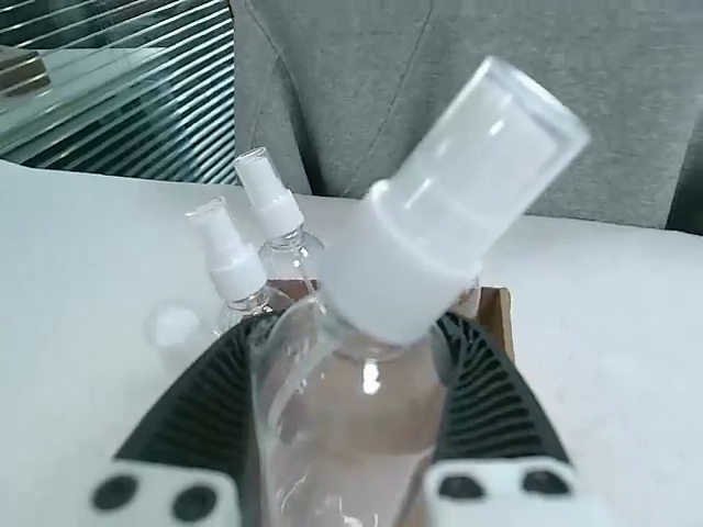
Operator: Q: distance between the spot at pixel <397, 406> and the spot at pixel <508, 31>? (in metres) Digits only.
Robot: 0.379
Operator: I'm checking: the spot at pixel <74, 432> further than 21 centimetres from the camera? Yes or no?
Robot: yes
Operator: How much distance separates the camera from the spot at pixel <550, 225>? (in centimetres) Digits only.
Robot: 51.4
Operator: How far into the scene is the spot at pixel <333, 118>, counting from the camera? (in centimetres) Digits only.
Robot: 49.4
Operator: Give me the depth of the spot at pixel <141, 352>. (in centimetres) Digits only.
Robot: 43.2
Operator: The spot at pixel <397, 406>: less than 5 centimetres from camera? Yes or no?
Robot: no
